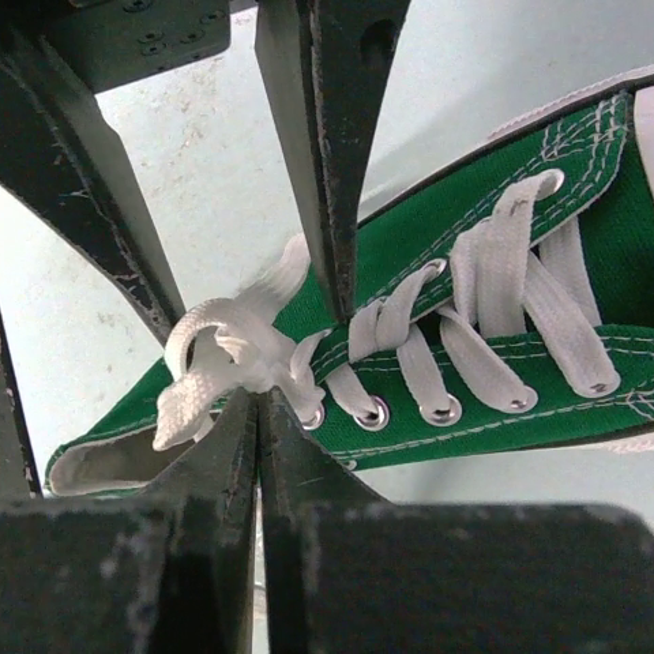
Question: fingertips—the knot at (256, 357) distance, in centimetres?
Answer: Around 1.4 cm, I'd say.

